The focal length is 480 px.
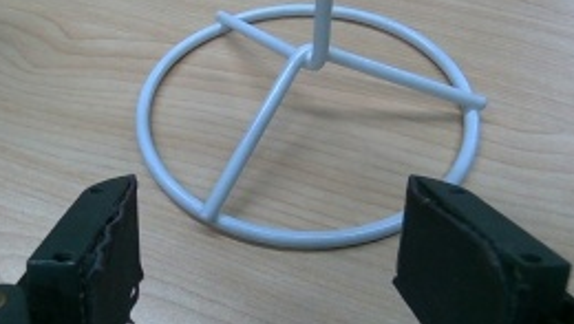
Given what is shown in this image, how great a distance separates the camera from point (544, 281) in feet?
0.236

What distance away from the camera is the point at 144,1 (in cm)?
25.5

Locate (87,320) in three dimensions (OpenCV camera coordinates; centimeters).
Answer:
(-2.9, 2.3, 6.6)

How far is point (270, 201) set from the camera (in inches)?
6.72

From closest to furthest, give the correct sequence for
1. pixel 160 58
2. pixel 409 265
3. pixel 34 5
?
pixel 409 265 → pixel 160 58 → pixel 34 5

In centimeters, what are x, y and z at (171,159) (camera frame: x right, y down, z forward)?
(-4.5, -0.1, 18.3)

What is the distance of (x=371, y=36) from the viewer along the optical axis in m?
0.233

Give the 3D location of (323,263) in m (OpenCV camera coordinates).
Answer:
(0.011, 0.033, 0.156)

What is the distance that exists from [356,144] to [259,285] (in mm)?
69

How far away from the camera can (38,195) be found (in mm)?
171

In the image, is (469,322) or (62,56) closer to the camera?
(469,322)

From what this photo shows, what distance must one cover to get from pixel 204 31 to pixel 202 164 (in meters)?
0.079

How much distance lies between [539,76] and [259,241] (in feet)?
0.465

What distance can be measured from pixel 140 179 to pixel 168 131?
26mm

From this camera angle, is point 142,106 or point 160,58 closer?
point 142,106

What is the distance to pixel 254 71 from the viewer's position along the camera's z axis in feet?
0.710

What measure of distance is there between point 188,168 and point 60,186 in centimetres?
5.0

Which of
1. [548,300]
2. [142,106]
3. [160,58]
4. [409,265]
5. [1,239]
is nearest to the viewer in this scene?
[548,300]

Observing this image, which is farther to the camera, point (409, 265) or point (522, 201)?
point (522, 201)

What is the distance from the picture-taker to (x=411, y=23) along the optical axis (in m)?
0.240

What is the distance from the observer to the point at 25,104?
0.664 ft

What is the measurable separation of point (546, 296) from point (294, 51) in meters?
0.139

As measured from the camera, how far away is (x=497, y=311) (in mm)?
74
